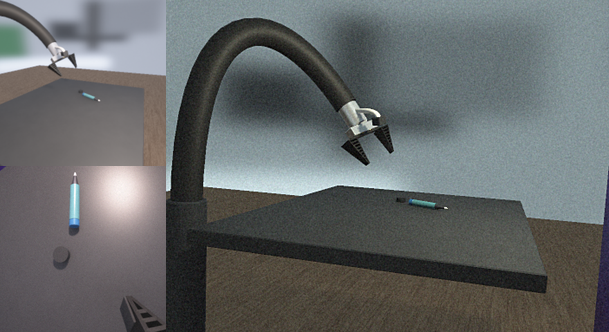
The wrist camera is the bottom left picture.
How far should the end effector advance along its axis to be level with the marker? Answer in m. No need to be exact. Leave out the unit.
0.17
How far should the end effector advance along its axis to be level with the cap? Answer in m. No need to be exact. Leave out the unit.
0.13
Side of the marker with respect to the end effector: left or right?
right
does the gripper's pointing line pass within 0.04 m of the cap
Yes
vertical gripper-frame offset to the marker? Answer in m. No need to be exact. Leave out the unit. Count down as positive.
-0.06
